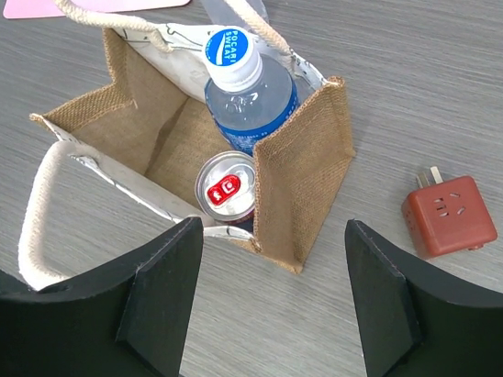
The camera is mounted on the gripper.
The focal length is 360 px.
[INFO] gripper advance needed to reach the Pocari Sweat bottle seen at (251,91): 4 in.
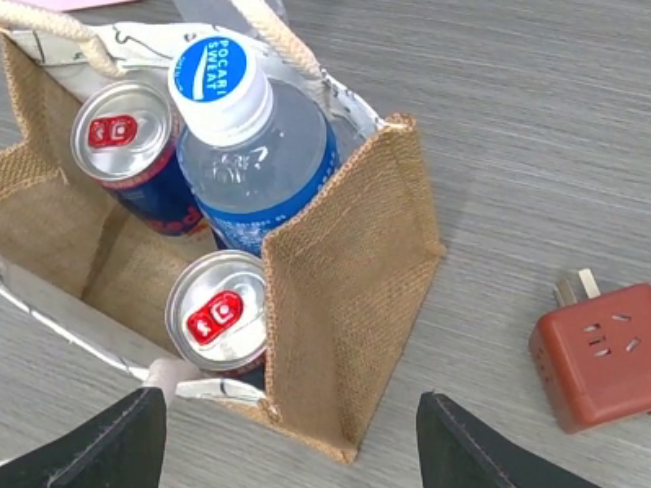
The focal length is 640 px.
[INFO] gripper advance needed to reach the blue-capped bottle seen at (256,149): 4 in.
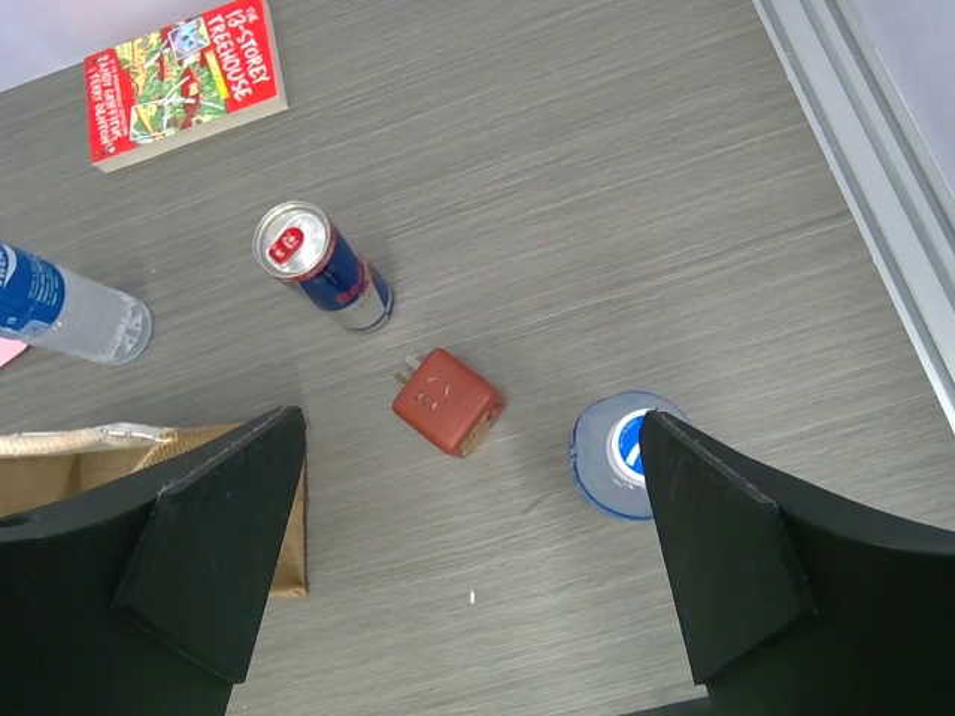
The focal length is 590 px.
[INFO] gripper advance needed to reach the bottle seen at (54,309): 8 in.
